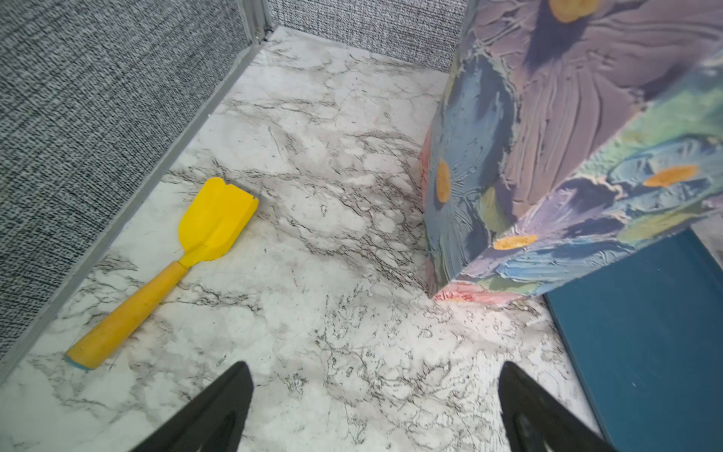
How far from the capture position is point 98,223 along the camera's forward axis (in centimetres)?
33.1

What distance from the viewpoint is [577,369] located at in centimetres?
27.4

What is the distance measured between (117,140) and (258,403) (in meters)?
0.36

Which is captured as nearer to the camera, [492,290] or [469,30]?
[469,30]

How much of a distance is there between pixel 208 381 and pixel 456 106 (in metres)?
0.32

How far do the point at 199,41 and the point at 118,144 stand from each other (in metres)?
0.20

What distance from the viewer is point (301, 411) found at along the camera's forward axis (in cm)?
23.7

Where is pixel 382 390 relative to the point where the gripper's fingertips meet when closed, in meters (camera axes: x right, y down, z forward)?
(0.011, 0.097, 0.157)

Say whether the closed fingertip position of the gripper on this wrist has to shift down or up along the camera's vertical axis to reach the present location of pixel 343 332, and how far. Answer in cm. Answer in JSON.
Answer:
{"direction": "down", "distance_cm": 5.0}

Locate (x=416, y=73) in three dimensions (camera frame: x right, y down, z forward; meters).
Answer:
(0.082, -0.276, 0.471)

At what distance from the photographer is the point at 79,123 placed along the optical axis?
288 mm

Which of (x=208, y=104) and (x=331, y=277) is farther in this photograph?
(x=208, y=104)

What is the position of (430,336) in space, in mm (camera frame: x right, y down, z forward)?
(64, 108, 278)

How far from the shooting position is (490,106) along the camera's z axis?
151 mm

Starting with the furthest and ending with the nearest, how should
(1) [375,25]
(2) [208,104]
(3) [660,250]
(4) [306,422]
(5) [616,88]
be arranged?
(1) [375,25] → (2) [208,104] → (3) [660,250] → (4) [306,422] → (5) [616,88]

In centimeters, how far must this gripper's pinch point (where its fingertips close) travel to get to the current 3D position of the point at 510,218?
11.1

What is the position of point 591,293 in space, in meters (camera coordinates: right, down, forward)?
(0.270, 0.071, 0.311)

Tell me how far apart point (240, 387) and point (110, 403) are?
0.815 ft

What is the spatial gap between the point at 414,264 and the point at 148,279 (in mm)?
295

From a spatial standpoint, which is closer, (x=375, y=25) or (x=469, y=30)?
(x=469, y=30)

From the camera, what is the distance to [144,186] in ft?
1.20

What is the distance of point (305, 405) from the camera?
0.24 metres

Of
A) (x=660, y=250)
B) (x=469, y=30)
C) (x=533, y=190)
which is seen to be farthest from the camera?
(x=660, y=250)

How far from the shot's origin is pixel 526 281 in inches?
8.92

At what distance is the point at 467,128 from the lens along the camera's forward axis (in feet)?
0.59

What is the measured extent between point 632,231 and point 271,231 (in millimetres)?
319

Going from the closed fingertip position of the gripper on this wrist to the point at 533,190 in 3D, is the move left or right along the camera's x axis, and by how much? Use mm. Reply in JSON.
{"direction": "right", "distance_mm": 82}
